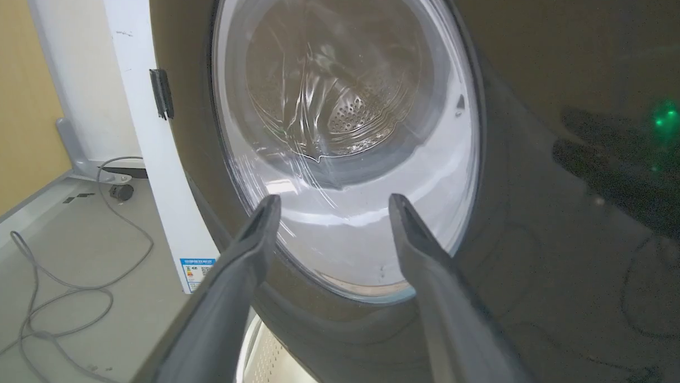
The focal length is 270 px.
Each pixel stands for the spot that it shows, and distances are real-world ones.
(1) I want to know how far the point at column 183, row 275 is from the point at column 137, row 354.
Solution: Roughly 16 centimeters
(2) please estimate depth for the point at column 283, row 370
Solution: Roughly 51 centimeters
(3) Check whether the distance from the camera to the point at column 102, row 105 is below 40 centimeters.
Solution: Nope
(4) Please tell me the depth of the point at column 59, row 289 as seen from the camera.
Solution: Roughly 61 centimeters
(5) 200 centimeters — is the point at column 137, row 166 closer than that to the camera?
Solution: Yep
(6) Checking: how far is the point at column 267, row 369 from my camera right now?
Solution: Roughly 47 centimeters
